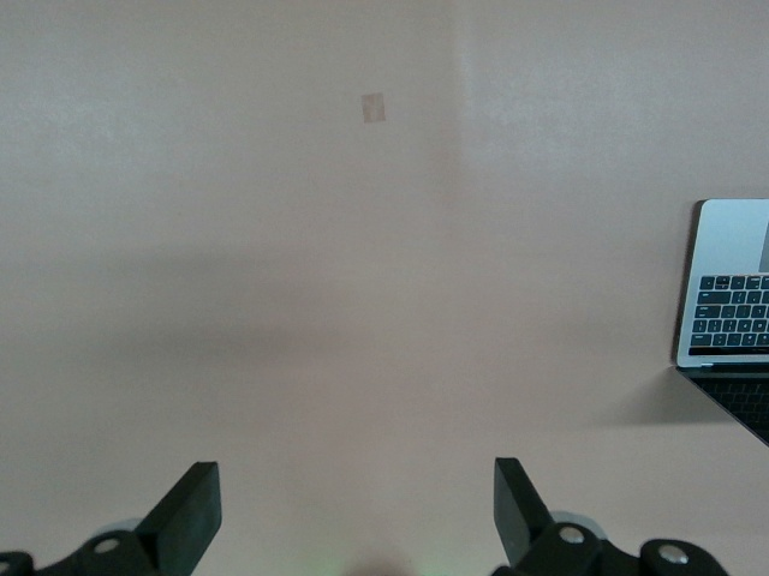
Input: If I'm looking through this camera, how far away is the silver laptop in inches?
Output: approximately 22.9 inches
